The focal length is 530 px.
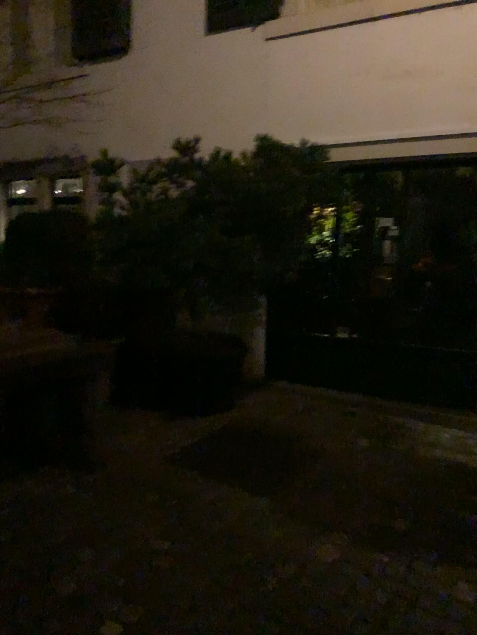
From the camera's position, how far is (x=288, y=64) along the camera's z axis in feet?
14.6

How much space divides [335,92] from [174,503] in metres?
3.34

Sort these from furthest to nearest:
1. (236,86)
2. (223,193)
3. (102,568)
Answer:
(236,86), (223,193), (102,568)

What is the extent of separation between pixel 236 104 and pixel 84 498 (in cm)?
350

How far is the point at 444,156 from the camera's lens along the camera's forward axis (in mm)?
3955

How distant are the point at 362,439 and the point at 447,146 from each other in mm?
2230

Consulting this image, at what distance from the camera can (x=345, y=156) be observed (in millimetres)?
4266

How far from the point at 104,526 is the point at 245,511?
72cm

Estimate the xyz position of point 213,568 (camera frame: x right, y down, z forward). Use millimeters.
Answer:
(-102, 1104, 2268)

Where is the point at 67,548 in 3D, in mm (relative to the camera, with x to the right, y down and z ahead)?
(-751, 1049, 2336)

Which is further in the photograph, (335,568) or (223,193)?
(223,193)

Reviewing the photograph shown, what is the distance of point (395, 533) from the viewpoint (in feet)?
8.56

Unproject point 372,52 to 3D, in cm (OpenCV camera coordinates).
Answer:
(104, -199, 407)

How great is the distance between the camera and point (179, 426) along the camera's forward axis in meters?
3.83

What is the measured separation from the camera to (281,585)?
2.17m

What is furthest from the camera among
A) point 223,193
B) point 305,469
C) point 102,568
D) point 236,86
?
point 236,86

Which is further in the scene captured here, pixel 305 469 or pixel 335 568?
pixel 305 469

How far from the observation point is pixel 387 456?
3.49 meters

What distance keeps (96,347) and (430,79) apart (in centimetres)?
304

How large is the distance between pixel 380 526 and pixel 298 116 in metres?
3.25

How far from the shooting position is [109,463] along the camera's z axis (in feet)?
10.4

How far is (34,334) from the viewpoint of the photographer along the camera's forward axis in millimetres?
3074
